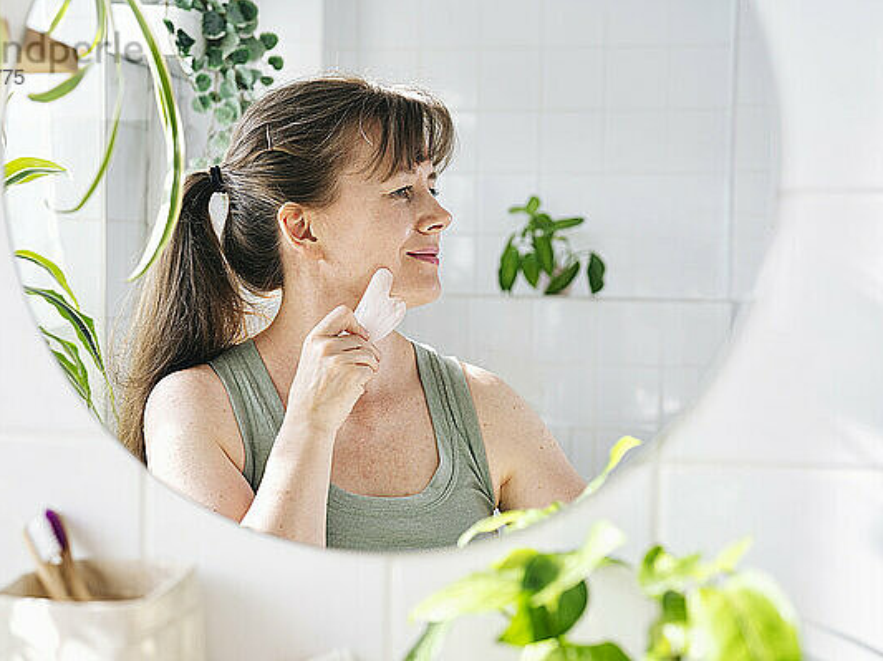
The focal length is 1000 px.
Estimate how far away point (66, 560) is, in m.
0.938
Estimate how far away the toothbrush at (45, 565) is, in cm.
93.8
